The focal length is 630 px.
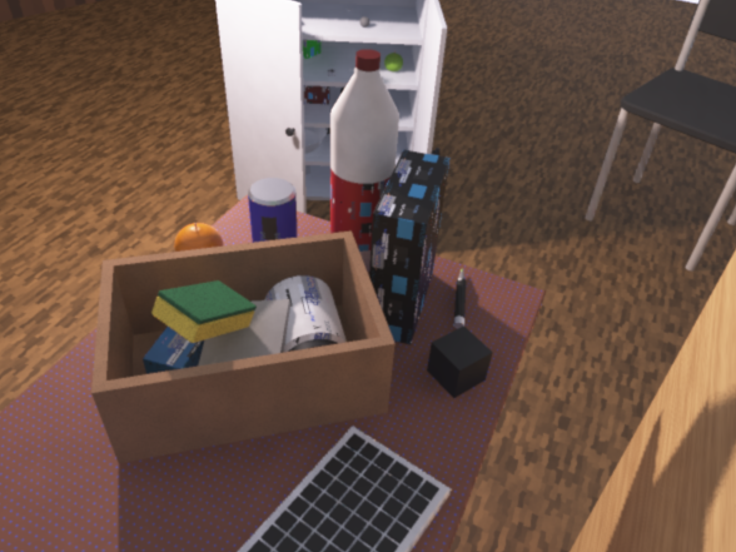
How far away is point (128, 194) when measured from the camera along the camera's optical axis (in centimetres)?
226.4

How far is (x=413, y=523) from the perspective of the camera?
24.56 inches

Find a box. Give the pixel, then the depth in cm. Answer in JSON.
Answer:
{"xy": [407, 239], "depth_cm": 71.8}

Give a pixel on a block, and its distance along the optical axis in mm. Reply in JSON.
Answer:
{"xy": [458, 361], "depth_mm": 740}

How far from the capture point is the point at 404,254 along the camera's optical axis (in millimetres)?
733

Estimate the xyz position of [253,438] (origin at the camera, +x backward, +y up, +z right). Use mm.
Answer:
(-709, -183, -129)

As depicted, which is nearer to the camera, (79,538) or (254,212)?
(79,538)

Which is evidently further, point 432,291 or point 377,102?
point 432,291

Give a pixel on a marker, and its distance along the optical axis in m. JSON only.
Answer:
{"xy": [460, 301], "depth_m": 0.875}

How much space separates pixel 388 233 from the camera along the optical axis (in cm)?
71.9

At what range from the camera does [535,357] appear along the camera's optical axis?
176.2 cm

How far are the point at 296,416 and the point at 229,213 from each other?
439 millimetres

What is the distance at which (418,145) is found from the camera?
2017 millimetres

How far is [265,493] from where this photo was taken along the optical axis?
66.0 cm

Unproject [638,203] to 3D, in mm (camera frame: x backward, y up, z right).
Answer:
(-2376, 276, 1029)

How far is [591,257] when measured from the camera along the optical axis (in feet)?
6.94

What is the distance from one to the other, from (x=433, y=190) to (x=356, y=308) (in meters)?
0.17

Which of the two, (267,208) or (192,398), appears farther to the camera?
(267,208)

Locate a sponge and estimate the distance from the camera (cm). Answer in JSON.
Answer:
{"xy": [203, 311], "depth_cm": 65.5}

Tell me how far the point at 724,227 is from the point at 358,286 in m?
2.03

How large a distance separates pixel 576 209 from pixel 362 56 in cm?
175.5
